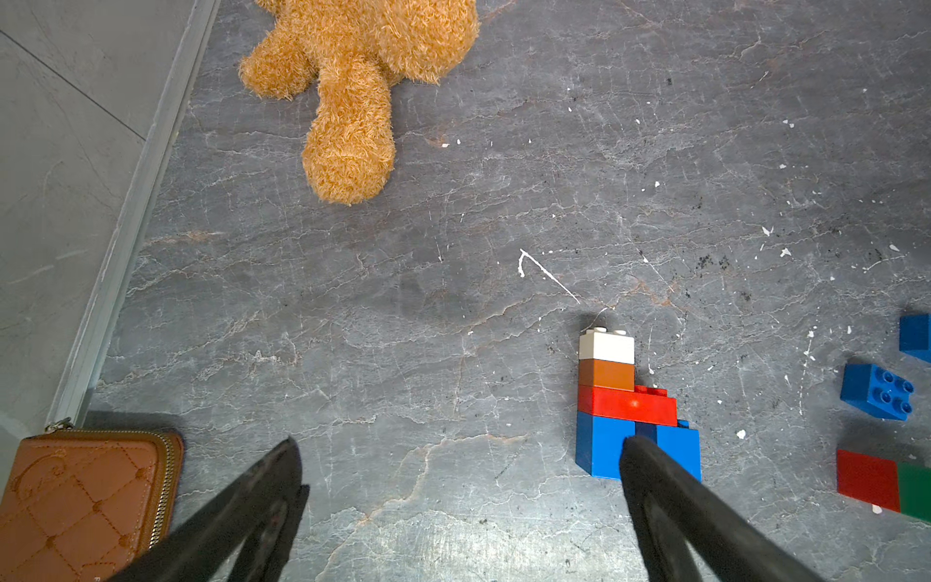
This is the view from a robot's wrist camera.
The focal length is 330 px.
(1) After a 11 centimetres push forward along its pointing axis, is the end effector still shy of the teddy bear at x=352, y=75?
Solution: Yep.
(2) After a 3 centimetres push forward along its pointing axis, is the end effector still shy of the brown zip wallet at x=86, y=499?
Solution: Yep.
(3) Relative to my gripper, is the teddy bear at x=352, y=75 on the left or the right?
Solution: Left, I think.
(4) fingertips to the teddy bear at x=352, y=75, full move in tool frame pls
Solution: It's 9.3 centimetres left, 10.7 centimetres up and 25.3 centimetres forward.
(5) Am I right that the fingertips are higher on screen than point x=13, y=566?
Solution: Yep.
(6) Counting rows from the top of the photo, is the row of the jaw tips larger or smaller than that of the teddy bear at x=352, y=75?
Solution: The row number is larger for the jaw tips.
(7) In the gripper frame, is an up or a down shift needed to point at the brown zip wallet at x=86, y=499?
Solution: You'd move down.
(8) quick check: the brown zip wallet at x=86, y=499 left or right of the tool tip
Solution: Left, no doubt.
